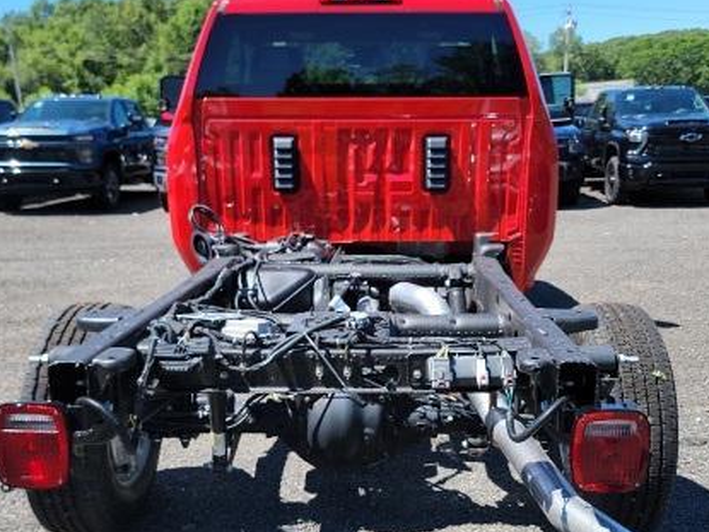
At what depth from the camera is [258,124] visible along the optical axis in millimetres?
4630

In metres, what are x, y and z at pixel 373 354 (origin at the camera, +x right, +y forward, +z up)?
(0.06, 2.74, -0.28)

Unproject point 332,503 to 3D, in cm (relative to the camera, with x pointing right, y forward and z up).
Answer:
(-10, 370, -103)

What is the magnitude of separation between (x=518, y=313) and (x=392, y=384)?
23.0 inches

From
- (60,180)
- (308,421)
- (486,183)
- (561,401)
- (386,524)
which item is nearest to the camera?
(561,401)

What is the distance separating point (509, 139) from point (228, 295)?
171 centimetres

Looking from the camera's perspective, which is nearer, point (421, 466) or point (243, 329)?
point (243, 329)

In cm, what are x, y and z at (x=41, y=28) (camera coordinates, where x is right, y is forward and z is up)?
(-2520, 7150, 1908)

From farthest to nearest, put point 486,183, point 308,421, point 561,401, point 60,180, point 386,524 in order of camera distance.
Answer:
1. point 60,180
2. point 486,183
3. point 386,524
4. point 308,421
5. point 561,401

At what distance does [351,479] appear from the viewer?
12.9 feet

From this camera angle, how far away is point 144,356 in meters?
2.73

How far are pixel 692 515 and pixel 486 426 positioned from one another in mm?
1300

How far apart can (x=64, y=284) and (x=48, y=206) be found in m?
7.36

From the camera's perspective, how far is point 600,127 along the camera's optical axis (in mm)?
14750

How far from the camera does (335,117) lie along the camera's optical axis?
15.1ft

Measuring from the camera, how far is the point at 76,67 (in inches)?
2273

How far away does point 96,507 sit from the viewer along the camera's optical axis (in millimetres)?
3199

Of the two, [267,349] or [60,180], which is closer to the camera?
[267,349]

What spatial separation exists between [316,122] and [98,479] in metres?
2.25

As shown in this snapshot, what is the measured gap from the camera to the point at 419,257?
15.8 ft

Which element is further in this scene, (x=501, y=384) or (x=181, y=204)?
(x=181, y=204)

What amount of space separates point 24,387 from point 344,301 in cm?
141

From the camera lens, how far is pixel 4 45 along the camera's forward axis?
224 feet
